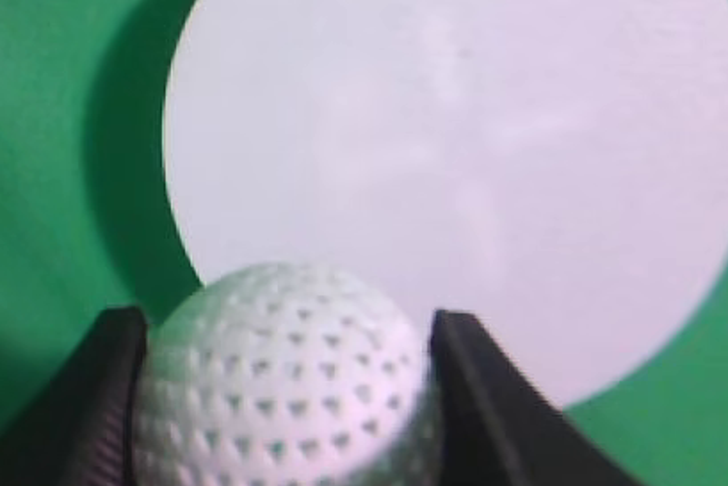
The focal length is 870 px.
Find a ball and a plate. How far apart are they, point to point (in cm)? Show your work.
Ball: at (289, 449), depth: about 9.0 cm
Plate: at (476, 91), depth: about 17.8 cm
Gap across the image: about 5.8 cm
Depth gap = 17.8 - 9.0 = 8.8 cm
Straight-line distance = sqrt(gap across the image^2 + depth gap^2) = sqrt(5.8^2 + 8.8^2) = 10.5 cm
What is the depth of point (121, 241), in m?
0.20
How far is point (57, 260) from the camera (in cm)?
19.8
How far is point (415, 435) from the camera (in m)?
0.10
